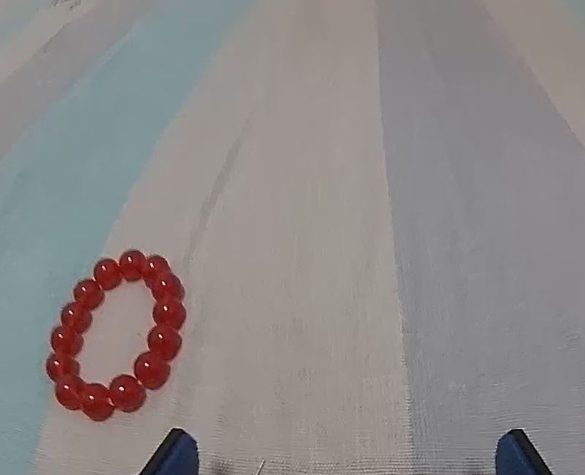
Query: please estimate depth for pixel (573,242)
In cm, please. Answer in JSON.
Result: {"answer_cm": 20.3}
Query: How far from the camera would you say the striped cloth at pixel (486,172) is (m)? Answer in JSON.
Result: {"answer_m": 0.246}
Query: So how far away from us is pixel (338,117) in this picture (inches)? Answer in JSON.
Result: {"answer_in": 11.7}
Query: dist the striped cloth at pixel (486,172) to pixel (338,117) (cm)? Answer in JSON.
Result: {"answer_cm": 10.5}
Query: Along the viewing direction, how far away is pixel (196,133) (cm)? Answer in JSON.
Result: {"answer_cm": 29.8}
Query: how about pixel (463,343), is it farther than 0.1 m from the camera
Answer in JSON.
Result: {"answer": true}
